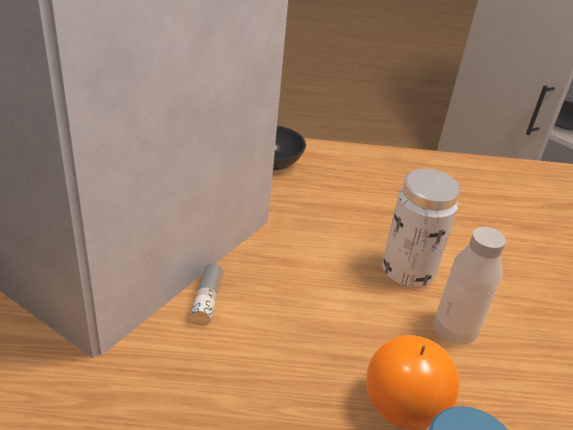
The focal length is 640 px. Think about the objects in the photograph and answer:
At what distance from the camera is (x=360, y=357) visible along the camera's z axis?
624 millimetres

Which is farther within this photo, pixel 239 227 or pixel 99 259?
pixel 239 227

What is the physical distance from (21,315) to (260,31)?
35.9cm

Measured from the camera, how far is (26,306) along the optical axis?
2.061 ft

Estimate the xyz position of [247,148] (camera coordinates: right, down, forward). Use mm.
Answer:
(-40, -68, 663)

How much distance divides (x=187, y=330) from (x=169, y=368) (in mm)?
48

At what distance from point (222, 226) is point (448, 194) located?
0.238 m

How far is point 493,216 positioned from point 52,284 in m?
0.542

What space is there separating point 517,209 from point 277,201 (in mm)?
315

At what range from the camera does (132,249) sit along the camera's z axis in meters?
0.569

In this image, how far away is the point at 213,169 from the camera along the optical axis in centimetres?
62.5

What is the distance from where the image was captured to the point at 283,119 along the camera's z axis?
220.3 centimetres

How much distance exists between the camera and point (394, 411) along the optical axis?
0.532 metres

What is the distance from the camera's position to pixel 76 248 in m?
0.511

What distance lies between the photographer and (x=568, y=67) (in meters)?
1.483

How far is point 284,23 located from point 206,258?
0.837 feet

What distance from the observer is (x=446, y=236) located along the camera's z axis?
2.197ft

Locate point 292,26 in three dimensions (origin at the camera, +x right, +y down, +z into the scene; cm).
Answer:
(2.8, -83.7, 285.5)

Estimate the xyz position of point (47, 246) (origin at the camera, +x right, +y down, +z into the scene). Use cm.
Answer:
(-20.2, 2.7, 54.0)
